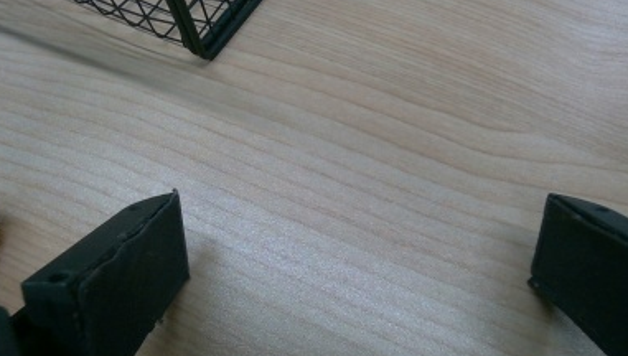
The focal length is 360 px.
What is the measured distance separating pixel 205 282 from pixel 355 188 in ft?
0.16

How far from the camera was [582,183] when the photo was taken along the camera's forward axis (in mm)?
104

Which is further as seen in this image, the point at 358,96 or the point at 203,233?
the point at 358,96

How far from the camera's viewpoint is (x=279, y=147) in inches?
4.50

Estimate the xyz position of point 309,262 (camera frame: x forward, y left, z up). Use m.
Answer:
(0.097, 0.001, -0.023)

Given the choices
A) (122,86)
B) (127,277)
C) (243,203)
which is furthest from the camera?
(122,86)

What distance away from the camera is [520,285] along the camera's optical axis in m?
0.09

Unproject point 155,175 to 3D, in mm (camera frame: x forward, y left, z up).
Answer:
(112, 48, 1)

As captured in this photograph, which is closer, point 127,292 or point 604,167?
point 127,292

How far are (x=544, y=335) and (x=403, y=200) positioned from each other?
0.160 feet

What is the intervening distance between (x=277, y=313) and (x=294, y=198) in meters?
0.03

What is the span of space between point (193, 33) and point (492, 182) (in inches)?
4.19

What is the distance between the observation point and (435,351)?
8.5 centimetres

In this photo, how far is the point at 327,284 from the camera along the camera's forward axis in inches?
3.71

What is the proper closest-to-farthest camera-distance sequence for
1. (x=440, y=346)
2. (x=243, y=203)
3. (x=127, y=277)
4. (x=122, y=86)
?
(x=127, y=277), (x=440, y=346), (x=243, y=203), (x=122, y=86)

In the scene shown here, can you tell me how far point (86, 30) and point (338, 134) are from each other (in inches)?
4.31

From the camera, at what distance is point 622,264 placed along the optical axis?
0.195 feet

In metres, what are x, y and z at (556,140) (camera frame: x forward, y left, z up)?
(0.111, -0.078, 0.012)

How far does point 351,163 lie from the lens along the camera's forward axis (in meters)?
0.11

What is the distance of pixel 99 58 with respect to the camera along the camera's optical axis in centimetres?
13.6

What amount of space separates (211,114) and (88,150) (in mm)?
40

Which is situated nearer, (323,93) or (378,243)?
(378,243)

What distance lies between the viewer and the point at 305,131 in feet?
0.38
